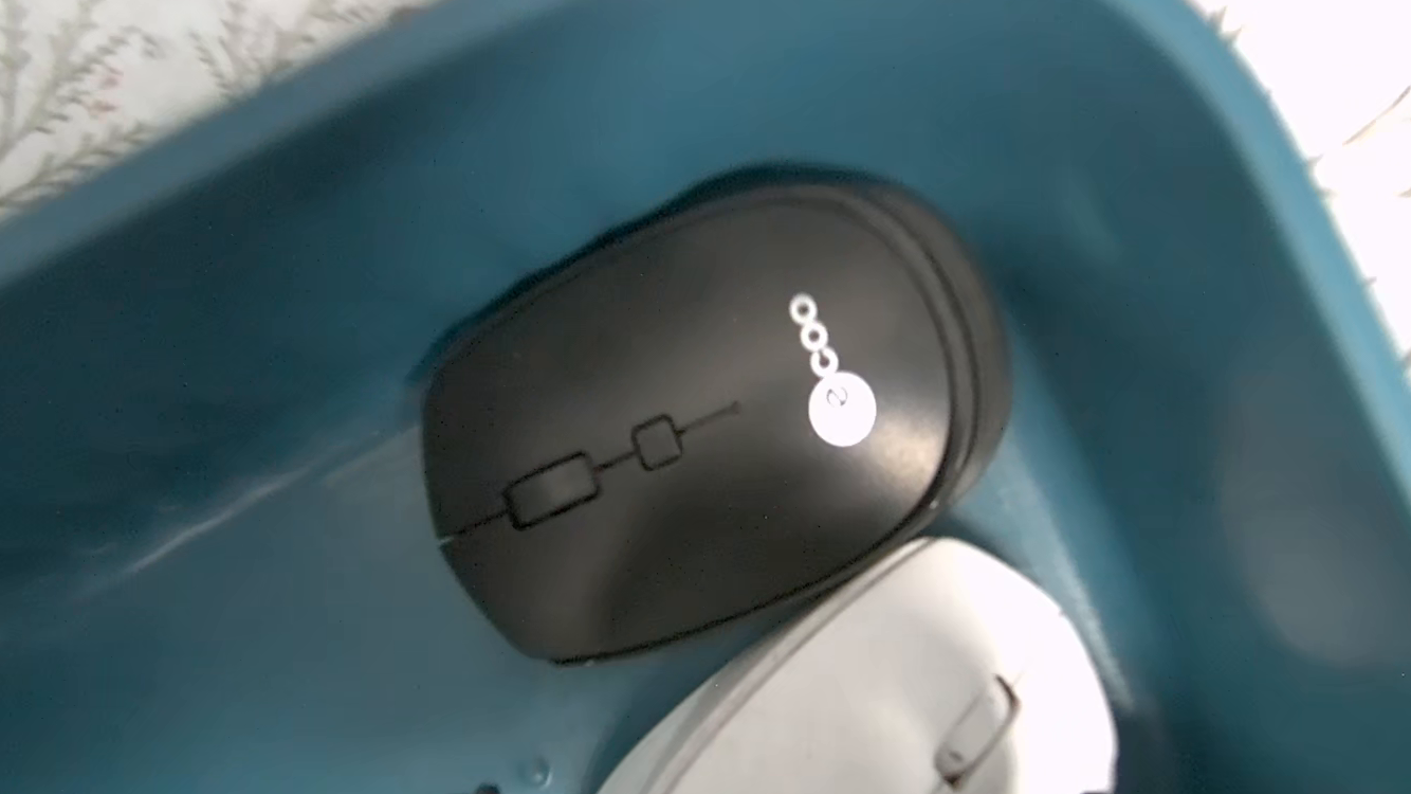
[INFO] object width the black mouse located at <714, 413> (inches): 2
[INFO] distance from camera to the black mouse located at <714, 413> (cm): 10
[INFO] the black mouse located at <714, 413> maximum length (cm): 9
